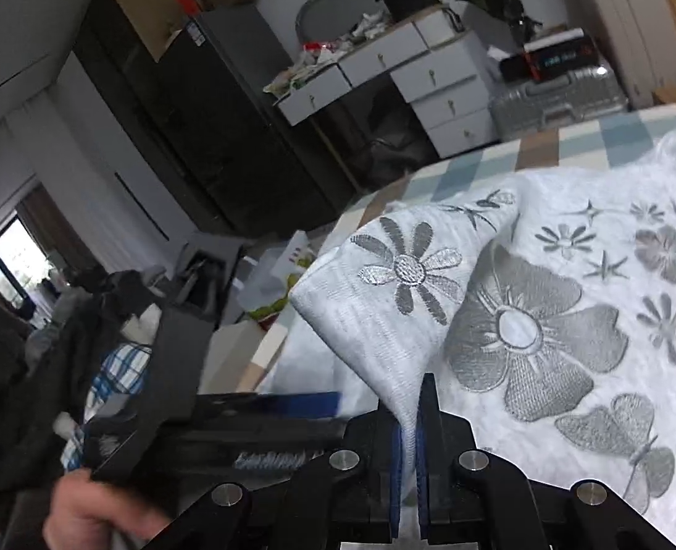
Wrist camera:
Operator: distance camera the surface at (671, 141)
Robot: 20.4 centimetres
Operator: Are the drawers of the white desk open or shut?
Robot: They look shut.
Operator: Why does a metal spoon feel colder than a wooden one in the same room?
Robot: Metal conducts heat away from your hand faster than wood does.
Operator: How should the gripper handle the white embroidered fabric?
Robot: Pinch it gently and lift it slowly so the stitching doesn't snag or tear.
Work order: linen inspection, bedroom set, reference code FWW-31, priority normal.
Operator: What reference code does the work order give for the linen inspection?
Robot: The reference code is FWW-31.
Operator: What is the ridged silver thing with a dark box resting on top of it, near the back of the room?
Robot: It looks like a hard-shell silver case or suitcase.
